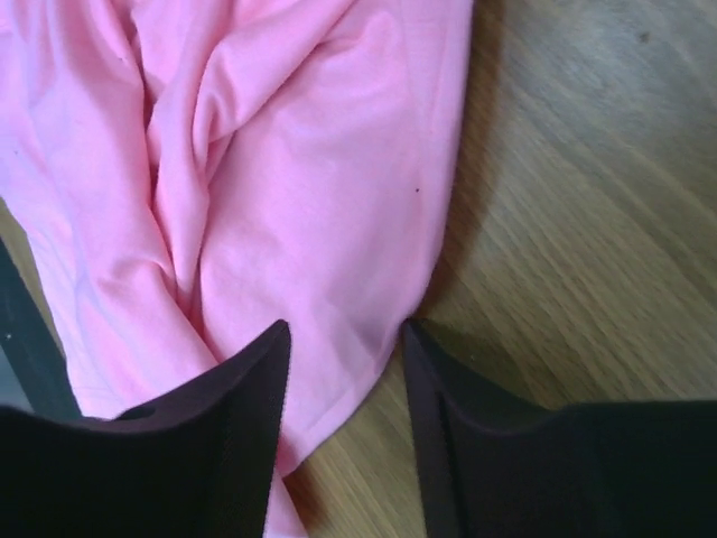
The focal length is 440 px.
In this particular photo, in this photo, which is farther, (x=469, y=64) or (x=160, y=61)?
(x=160, y=61)

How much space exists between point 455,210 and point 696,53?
0.216ft

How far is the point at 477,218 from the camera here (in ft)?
0.432

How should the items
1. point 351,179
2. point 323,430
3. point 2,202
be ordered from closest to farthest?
point 351,179
point 323,430
point 2,202

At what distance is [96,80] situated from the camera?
0.189 meters

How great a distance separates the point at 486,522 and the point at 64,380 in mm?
402

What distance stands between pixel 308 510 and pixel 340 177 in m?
0.160

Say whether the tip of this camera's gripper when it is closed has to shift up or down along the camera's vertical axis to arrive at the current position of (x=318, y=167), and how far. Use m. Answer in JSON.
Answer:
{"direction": "up", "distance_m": 0.056}

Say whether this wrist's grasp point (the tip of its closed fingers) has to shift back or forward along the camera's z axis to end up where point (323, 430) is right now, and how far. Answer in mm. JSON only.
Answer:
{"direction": "forward", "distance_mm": 38}

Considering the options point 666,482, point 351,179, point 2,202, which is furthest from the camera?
point 2,202

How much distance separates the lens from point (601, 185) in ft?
0.365

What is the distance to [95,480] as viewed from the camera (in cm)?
4.9

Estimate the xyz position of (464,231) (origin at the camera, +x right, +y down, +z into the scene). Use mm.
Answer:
(31, -12, 135)

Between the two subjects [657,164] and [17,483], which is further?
[657,164]

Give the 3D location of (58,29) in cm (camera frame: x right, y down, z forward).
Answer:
(-13.2, -10.6, 19.1)

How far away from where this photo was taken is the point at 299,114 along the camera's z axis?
153mm

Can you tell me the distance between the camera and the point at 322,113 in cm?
14.8

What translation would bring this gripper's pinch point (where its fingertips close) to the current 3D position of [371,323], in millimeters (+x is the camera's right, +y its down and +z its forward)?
(9, -1, 11)

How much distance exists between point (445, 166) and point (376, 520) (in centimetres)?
15.0

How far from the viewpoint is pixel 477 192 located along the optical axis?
0.130 m

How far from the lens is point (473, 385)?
0.090 meters

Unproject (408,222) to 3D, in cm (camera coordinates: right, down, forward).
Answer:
(1.5, -1.6, 14.0)

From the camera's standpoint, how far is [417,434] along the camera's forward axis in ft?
0.389

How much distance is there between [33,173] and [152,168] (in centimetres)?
15.6

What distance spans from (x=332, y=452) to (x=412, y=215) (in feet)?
0.373

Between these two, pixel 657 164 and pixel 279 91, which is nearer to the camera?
pixel 657 164

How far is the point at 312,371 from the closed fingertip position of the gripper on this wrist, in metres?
0.041
